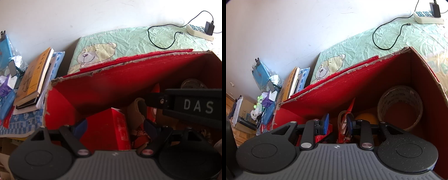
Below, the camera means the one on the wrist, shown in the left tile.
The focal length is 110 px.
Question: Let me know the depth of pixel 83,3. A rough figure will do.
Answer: 37 cm

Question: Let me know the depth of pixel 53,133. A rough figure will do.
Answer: 8 cm

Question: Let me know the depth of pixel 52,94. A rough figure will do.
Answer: 14 cm

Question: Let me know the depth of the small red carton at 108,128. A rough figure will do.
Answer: 16 cm

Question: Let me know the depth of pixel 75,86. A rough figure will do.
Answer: 16 cm

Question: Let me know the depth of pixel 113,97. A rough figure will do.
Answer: 21 cm

